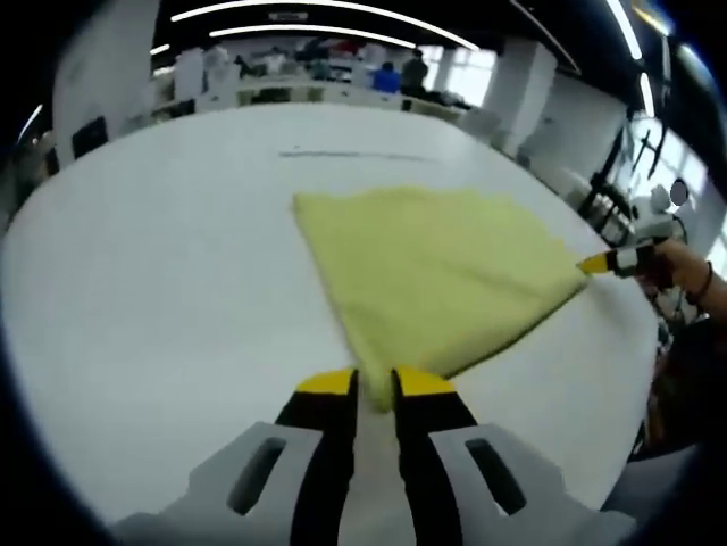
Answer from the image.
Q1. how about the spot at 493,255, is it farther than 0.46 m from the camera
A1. no

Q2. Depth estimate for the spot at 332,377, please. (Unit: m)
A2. 0.098

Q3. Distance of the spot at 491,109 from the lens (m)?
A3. 3.398

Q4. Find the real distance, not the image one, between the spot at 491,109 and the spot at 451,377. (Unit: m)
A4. 4.924

